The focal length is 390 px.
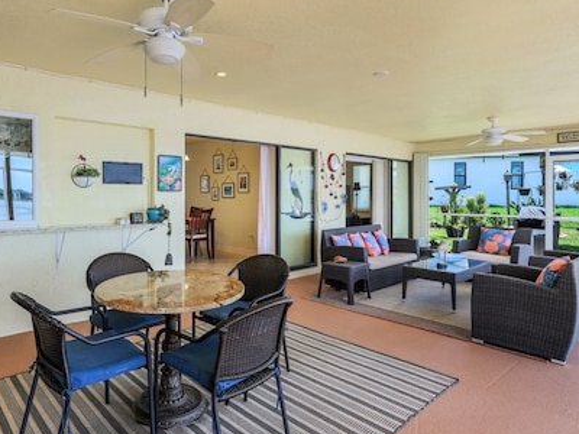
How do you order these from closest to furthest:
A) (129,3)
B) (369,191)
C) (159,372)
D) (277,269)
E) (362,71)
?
(129,3)
(159,372)
(277,269)
(362,71)
(369,191)

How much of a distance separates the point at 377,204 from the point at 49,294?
666cm

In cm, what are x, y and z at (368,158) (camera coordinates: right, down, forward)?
(147, -117, 807)

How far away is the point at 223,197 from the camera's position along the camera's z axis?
827 centimetres

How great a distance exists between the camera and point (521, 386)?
10.1ft

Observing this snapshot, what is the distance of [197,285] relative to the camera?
97.2 inches

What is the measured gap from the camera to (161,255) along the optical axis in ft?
14.6

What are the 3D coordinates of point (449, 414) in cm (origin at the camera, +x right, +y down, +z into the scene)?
(94, 120, 264)

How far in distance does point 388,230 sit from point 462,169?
2.06m

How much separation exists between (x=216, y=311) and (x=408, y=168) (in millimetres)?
7188

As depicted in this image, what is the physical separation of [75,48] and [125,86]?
3.67 ft

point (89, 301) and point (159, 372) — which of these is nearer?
point (159, 372)

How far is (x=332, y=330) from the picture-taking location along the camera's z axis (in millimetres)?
4061

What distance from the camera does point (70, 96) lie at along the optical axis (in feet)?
11.6

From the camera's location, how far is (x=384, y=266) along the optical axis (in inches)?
225

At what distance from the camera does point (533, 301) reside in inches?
141

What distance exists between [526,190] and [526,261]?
274 cm

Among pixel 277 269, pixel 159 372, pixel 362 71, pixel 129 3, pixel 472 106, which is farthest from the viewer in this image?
pixel 472 106

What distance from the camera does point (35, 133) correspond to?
10.9ft

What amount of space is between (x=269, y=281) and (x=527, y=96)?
158 inches

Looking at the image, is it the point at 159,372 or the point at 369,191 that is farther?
the point at 369,191

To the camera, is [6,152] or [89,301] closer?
[6,152]

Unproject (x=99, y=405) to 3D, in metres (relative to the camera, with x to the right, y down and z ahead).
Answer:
(-1.23, 1.21, 2.37)
